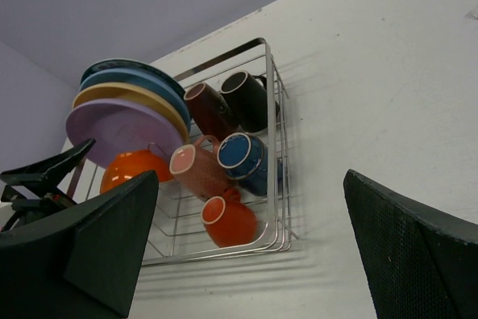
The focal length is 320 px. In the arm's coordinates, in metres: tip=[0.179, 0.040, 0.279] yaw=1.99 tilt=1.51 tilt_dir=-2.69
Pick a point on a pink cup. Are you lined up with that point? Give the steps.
Pink cup: pixel (195, 167)
Going straight down, the gripper lands at: (383, 271)
Offset right in the image ≈ -0.183 m
Offset up in the image ≈ 0.128 m
Image right, in the arm's axes = (cos(yaw), sin(yaw)) = (cos(1.99), sin(1.99)) = (-0.407, 0.913)
Image up, in the arm's axes = (-sin(yaw), cos(yaw)) = (-0.913, -0.407)
Move = offset right × image right + offset up × image up = -0.183 × (-0.407, 0.913) + 0.128 × (-0.913, -0.407) = (-0.042, -0.219) m
Target = tip + move = (0.179, 0.040) + (-0.042, -0.219) = (0.137, -0.179) m
Length of the move = √((-0.042)² + (-0.219)²) = 0.223 m
Lined up (within 0.02 m)? 0.223 ≥ 0.02, so no
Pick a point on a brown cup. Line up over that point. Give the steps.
Brown cup: pixel (209, 111)
Going straight down, the gripper lands at: (383, 271)
Offset right in the image ≈ -0.185 m
Offset up in the image ≈ 0.237 m
Image right, in the arm's axes = (cos(yaw), sin(yaw)) = (cos(1.99), sin(1.99)) = (-0.407, 0.913)
Image up, in the arm's axes = (-sin(yaw), cos(yaw)) = (-0.913, -0.407)
Move = offset right × image right + offset up × image up = -0.185 × (-0.407, 0.913) + 0.237 × (-0.913, -0.407) = (-0.141, -0.265) m
Target = tip + move = (0.179, 0.040) + (-0.141, -0.265) = (0.038, -0.225) m
Length of the move = √((-0.141)² + (-0.265)²) = 0.300 m
Lined up before the move (within 0.02 m)? 0.300 ≥ 0.02, so no
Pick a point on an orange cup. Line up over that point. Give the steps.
Orange cup: pixel (230, 222)
Going straight down, the gripper lands at: (383, 271)
Offset right in the image ≈ -0.152 m
Offset up in the image ≈ 0.061 m
Image right, in the arm's axes = (cos(yaw), sin(yaw)) = (cos(1.99), sin(1.99)) = (-0.407, 0.913)
Image up, in the arm's axes = (-sin(yaw), cos(yaw)) = (-0.913, -0.407)
Move = offset right × image right + offset up × image up = -0.152 × (-0.407, 0.913) + 0.061 × (-0.913, -0.407) = (0.006, -0.164) m
Target = tip + move = (0.179, 0.040) + (0.006, -0.164) = (0.185, -0.124) m
Length of the move = √(0.006² + (-0.164)²) = 0.164 m
Lined up before the move (within 0.02 m)? 0.164 ≥ 0.02, so no
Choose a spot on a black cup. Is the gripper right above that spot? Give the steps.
Black cup: pixel (243, 94)
Going straight down, the gripper lands at: (383, 271)
Offset right in the image ≈ -0.118 m
Offset up in the image ≈ 0.232 m
Image right, in the arm's axes = (cos(yaw), sin(yaw)) = (cos(1.99), sin(1.99)) = (-0.407, 0.913)
Image up, in the arm's axes = (-sin(yaw), cos(yaw)) = (-0.913, -0.407)
Move = offset right × image right + offset up × image up = -0.118 × (-0.407, 0.913) + 0.232 × (-0.913, -0.407) = (-0.164, -0.202) m
Target = tip + move = (0.179, 0.040) + (-0.164, -0.202) = (0.015, -0.162) m
Length of the move = √((-0.164)² + (-0.202)²) = 0.260 m
Lined up (within 0.02 m)? 0.260 ≥ 0.02, so no
